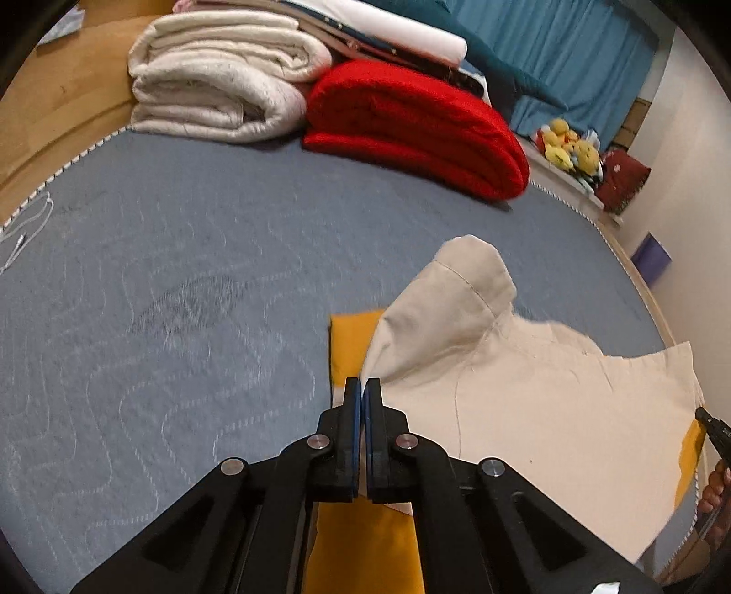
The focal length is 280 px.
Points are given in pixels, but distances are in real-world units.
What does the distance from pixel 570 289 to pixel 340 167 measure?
59.9cm

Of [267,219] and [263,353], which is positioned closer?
[263,353]

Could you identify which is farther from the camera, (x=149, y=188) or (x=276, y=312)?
(x=149, y=188)

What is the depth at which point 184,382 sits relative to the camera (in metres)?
0.21

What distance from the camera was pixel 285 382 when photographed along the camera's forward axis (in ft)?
0.81

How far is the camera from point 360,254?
1.282 feet

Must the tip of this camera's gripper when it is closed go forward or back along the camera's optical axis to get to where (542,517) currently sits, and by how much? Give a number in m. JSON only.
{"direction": "back", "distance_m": 0.087}

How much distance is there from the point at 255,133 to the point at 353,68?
272 millimetres

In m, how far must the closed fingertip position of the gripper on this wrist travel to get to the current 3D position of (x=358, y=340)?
0.13

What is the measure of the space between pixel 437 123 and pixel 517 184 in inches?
10.43

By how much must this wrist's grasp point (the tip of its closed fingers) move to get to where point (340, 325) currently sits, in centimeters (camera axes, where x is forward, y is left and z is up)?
(13.8, 2.3, 1.9)

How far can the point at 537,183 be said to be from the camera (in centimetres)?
104.1

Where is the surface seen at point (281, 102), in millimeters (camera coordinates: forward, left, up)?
(464, 180, 445)

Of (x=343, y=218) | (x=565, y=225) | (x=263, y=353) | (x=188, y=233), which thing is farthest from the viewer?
(x=565, y=225)

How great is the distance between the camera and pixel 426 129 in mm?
520

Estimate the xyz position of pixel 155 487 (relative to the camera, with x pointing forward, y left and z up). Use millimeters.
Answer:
(143, 170, -145)

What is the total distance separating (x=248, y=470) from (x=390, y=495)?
4.0 cm

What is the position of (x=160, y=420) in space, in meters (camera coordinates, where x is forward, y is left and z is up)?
(0.181, 0.178, -0.097)

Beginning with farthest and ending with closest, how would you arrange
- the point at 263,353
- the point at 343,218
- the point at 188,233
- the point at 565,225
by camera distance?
the point at 565,225 → the point at 343,218 → the point at 188,233 → the point at 263,353

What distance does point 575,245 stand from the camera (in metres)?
0.75

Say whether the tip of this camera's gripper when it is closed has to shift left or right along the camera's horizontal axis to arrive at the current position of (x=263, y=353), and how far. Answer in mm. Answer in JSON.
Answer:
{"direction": "left", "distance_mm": 98}

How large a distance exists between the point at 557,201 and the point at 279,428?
1432mm

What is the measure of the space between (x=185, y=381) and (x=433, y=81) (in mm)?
719

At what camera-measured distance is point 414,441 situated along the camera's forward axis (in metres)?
0.08

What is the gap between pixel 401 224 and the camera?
477 mm

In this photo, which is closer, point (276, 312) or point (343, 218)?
point (276, 312)

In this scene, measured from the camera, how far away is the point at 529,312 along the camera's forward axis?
0.42 m
